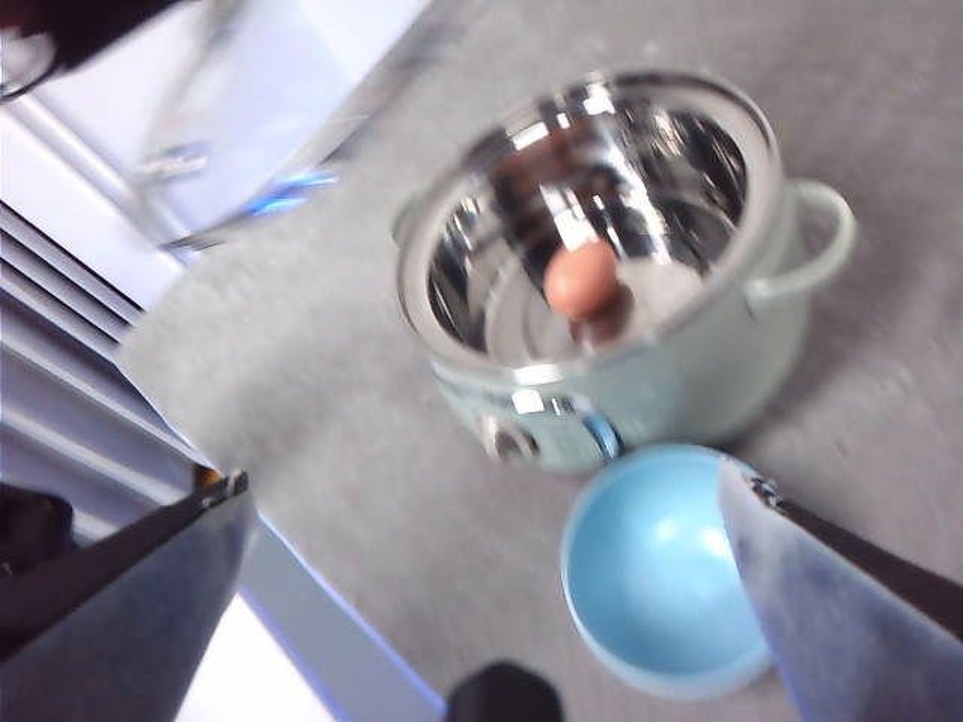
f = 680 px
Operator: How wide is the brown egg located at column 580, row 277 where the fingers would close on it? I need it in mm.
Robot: Roughly 47 mm.
